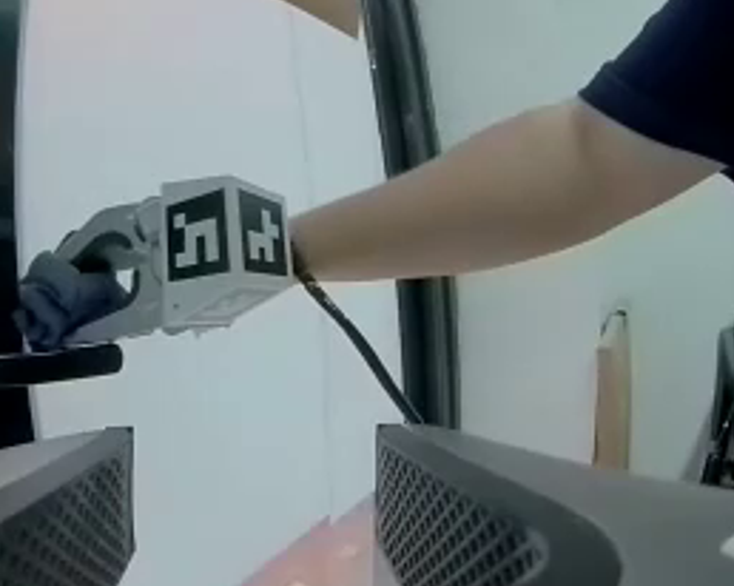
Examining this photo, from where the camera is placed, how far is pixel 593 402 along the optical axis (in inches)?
35.14

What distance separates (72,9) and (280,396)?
1.716ft

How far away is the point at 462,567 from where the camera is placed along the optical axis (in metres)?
0.076

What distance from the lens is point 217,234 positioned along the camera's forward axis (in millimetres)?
225

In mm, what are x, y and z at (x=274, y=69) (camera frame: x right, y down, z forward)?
(-121, -319, 552)

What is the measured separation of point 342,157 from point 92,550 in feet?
2.254

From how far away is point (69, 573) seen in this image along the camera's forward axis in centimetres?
6.1

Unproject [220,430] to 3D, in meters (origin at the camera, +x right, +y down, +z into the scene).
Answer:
(-0.164, 0.166, 0.475)

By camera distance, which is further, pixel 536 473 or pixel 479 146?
pixel 479 146

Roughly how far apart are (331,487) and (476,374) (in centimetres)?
42.7

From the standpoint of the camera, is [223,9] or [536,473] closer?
[536,473]

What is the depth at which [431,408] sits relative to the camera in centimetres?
94.1

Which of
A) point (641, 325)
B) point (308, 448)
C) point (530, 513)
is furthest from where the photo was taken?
point (641, 325)

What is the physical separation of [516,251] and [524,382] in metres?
0.692

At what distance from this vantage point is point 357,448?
28.76 inches

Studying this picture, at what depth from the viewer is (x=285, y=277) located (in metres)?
0.270

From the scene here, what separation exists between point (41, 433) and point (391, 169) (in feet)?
2.418

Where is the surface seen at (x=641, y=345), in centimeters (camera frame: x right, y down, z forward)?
(81.3, 16.6, 124.7)

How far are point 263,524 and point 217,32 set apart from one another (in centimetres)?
65.3

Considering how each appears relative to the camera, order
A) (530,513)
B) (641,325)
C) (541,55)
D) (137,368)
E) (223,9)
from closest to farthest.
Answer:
(530,513)
(137,368)
(223,9)
(541,55)
(641,325)

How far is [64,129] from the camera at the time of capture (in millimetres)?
304

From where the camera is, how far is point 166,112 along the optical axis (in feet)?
1.317

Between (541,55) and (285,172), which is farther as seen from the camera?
(541,55)
